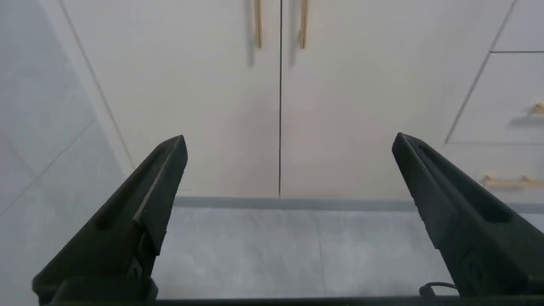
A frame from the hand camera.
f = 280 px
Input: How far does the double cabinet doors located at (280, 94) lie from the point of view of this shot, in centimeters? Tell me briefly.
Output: The double cabinet doors located at (280, 94) sits 59.8 centimeters from the camera.
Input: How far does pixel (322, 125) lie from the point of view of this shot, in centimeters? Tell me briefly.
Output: Pixel (322, 125) sits 65.0 centimeters from the camera.
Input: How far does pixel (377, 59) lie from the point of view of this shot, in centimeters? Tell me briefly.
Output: Pixel (377, 59) sits 53.6 centimeters from the camera.
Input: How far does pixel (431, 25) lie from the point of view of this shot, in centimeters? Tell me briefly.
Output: Pixel (431, 25) sits 49.0 centimeters from the camera.
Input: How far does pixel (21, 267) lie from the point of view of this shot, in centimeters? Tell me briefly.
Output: Pixel (21, 267) sits 46.9 centimeters from the camera.
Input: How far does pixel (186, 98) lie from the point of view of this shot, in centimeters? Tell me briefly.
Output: Pixel (186, 98) sits 60.9 centimeters from the camera.
